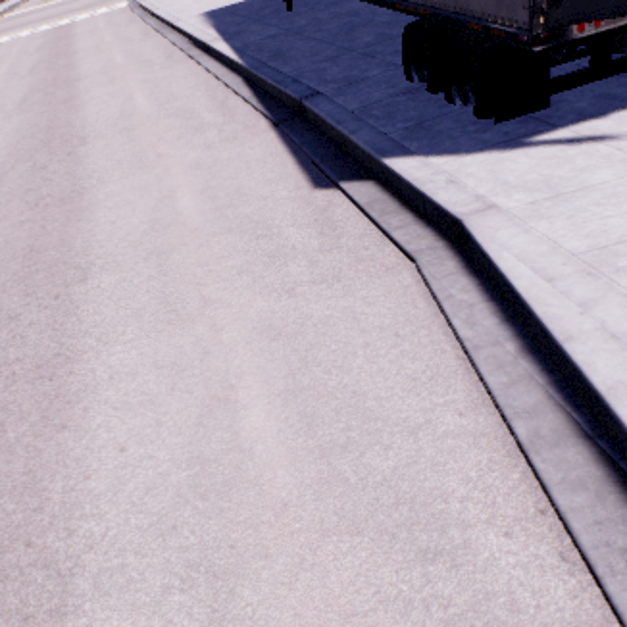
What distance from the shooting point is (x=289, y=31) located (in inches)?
509

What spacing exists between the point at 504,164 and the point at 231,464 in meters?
3.56

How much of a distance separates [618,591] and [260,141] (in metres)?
6.93

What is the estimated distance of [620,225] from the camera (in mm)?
4229

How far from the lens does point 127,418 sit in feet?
13.5

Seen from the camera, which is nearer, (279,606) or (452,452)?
(279,606)

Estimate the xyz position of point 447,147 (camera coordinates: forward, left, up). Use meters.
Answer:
(5.98, -1.29, 1.63)

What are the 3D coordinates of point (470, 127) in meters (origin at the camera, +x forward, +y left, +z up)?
(6.26, -1.59, 1.90)

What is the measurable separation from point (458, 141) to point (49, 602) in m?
5.11

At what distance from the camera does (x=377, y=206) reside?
570cm

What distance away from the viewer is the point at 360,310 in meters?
4.54

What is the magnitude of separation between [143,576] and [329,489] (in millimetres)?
1026

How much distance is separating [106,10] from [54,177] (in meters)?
27.0

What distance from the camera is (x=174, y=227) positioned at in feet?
21.3

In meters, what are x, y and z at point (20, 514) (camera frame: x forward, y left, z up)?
(3.60, 1.73, -1.17)

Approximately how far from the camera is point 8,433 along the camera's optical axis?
13.9ft

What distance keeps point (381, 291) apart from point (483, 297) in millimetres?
787

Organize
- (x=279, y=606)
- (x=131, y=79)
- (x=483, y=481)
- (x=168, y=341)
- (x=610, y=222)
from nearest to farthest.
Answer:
(x=279, y=606)
(x=483, y=481)
(x=610, y=222)
(x=168, y=341)
(x=131, y=79)

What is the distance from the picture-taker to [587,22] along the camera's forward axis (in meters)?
4.87

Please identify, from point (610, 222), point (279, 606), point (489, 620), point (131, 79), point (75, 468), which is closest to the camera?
point (489, 620)

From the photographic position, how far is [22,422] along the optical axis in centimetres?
432

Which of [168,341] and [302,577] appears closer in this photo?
[302,577]

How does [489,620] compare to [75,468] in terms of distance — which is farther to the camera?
[75,468]
